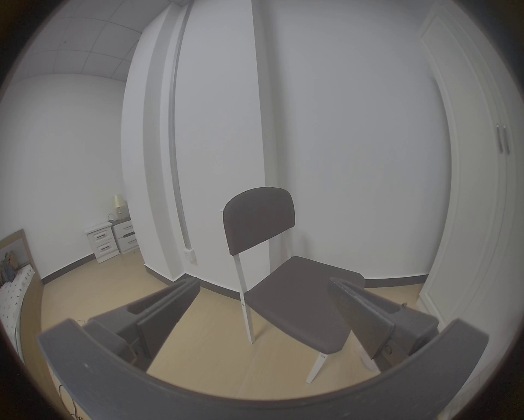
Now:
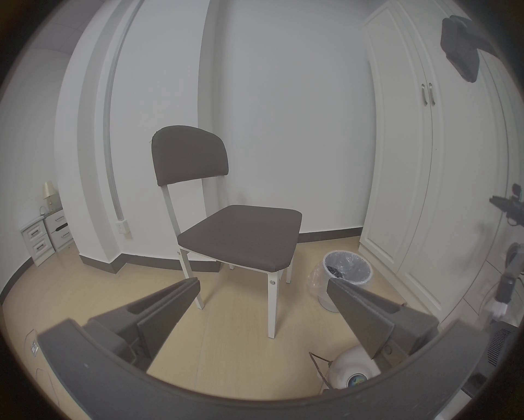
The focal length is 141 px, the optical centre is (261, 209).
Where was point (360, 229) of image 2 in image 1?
[423, 278]
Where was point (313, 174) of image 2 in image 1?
[381, 219]
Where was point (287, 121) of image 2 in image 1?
[355, 162]
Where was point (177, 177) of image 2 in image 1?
[246, 246]
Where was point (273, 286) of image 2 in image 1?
[322, 358]
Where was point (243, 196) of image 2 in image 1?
[306, 239]
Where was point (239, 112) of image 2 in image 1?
[304, 153]
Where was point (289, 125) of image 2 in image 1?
[357, 166]
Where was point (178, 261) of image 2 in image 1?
[236, 292]
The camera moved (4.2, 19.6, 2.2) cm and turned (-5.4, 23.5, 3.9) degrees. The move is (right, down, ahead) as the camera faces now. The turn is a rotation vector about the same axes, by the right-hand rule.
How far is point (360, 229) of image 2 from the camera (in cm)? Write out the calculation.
Match in image 1: (423, 278)
Lens distortion: too large to triangulate
Depth by eye ≈ 115.7 cm
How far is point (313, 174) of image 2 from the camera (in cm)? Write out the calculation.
Match in image 1: (381, 219)
Lens distortion: too large to triangulate
Depth by eye ≈ 96.1 cm
